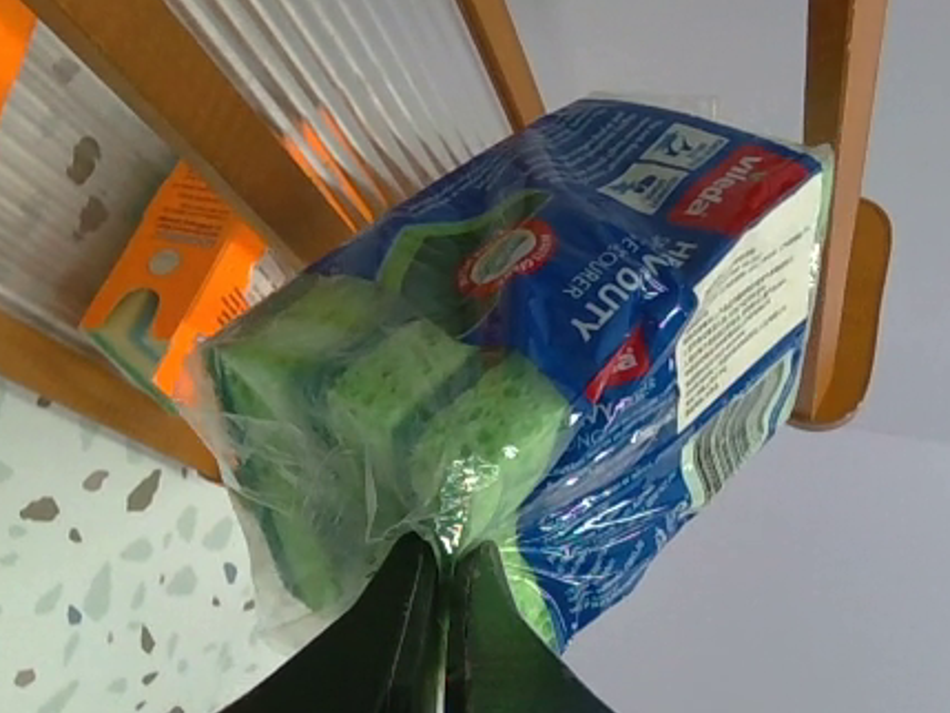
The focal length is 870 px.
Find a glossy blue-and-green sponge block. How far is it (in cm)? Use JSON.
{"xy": [548, 333], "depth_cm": 13.9}
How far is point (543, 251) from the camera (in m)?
0.152
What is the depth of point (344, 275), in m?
0.160
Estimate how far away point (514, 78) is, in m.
0.350
